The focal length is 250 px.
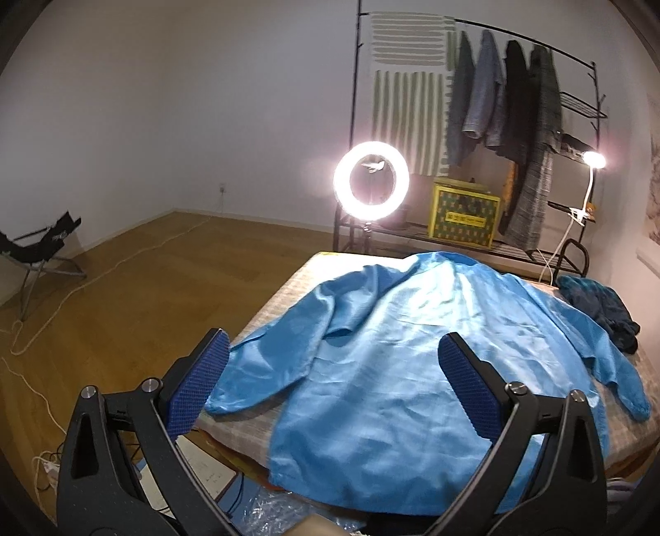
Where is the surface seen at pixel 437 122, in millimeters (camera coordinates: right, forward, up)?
(535, 1059, 707)

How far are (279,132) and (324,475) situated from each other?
2.146 meters

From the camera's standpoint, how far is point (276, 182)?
206.3 cm

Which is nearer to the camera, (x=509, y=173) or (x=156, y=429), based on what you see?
(x=156, y=429)

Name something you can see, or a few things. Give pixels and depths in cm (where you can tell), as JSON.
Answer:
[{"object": "yellow patterned box", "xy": [464, 219], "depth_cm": 111.6}, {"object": "black clothes rack", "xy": [353, 113]}, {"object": "ring light", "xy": [371, 178]}, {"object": "light blue jacket", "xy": [413, 351], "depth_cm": 42.7}, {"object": "bed", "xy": [264, 309]}]

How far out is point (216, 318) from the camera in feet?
3.553

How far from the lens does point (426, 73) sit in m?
0.958

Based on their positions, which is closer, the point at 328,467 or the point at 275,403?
the point at 328,467

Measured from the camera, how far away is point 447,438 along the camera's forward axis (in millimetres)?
260

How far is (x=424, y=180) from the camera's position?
1208mm

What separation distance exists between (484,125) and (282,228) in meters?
1.750

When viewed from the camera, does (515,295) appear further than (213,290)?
No

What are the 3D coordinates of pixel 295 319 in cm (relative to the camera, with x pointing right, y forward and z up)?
(-7.2, 50.9, -11.6)

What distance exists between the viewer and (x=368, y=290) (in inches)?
23.72

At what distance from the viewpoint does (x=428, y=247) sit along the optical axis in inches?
49.97

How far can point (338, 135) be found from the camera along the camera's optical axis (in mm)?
1684

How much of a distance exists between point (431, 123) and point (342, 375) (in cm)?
122.5

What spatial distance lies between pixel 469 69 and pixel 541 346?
1116 millimetres
